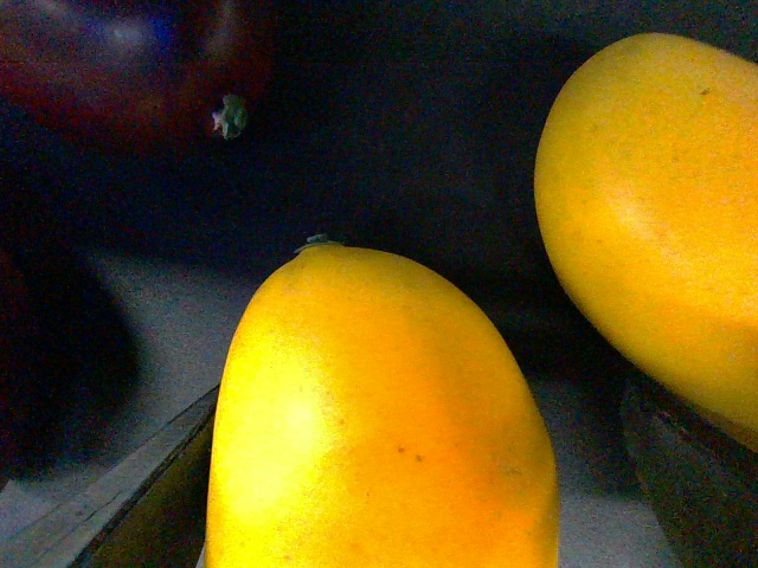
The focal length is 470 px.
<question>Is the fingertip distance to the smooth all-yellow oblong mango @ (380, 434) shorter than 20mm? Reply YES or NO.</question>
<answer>NO</answer>
